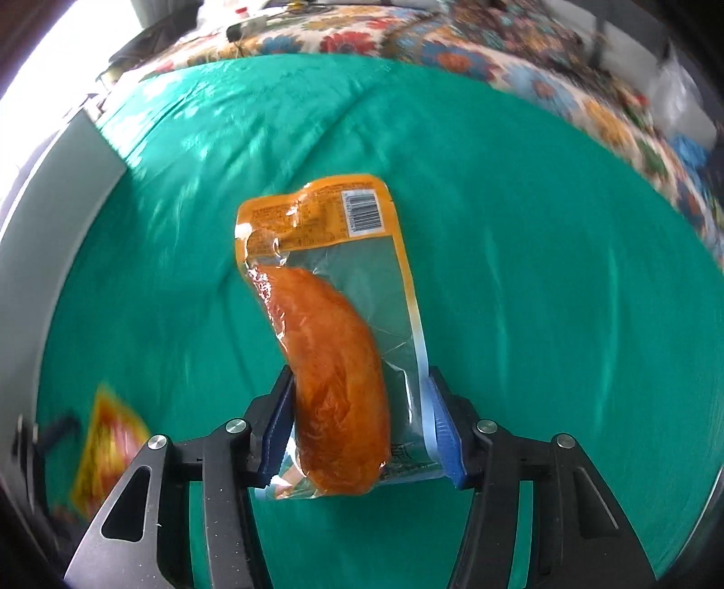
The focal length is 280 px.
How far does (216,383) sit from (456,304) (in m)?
0.145

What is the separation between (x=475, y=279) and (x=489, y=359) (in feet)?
0.151

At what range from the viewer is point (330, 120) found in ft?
0.657

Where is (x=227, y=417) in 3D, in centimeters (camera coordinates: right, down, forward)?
(-7.4, 6.6, 13.7)

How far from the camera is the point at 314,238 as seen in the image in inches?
5.46

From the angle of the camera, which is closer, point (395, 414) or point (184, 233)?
point (395, 414)

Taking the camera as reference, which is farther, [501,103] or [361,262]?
[501,103]

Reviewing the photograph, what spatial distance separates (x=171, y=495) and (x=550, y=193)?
270mm

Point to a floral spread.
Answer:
[343,32]

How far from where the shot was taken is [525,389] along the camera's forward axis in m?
0.132

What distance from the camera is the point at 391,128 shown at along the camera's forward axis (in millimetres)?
193

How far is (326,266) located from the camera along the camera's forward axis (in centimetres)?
13.5

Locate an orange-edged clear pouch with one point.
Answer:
(335,317)

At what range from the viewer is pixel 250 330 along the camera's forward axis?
0.497 feet

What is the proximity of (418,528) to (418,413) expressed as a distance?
0.242 feet

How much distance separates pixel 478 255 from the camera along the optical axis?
156mm

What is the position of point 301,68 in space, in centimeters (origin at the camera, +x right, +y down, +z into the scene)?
(-6.7, -27.4, 24.1)

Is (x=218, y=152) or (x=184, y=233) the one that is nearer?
(x=184, y=233)

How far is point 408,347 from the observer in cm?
12.6
